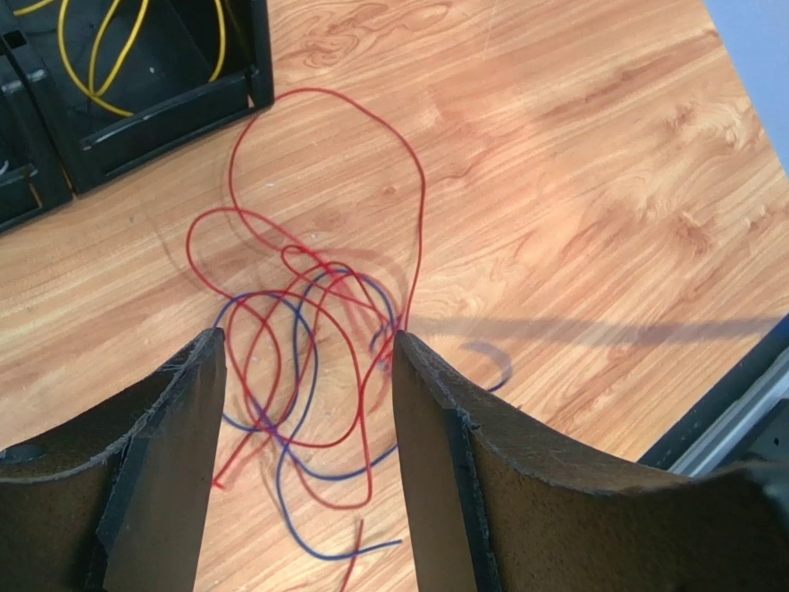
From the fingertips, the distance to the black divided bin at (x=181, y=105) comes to 19 centimeters.
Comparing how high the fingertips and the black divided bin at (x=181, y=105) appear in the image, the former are lower.
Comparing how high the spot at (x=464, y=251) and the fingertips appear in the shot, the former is higher.
